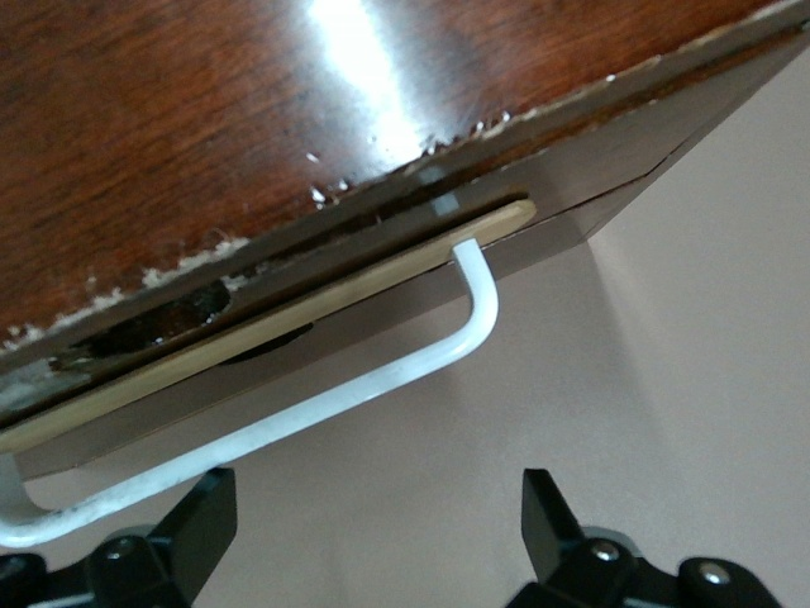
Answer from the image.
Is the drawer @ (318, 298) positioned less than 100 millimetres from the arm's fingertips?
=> Yes.
